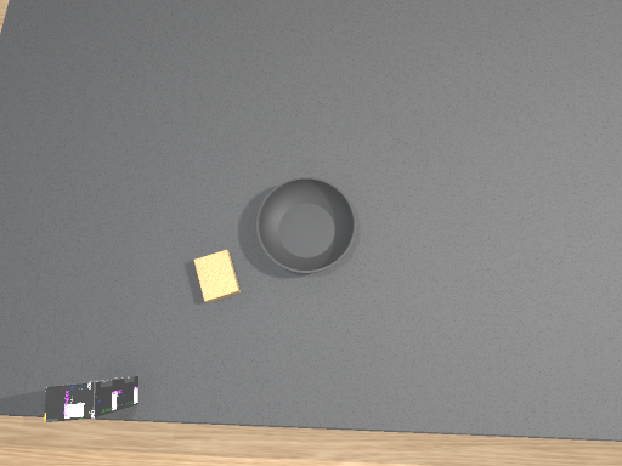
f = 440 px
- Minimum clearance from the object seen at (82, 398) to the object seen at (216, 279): 10.8 cm
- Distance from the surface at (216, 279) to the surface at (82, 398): 17.3 cm
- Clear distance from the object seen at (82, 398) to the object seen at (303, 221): 19.3 cm
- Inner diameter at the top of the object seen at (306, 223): 10.9 cm
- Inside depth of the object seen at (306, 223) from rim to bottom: 2.8 cm
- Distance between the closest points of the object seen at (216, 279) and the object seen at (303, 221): 4.0 cm
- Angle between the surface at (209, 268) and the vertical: 90°
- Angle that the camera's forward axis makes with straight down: 15°
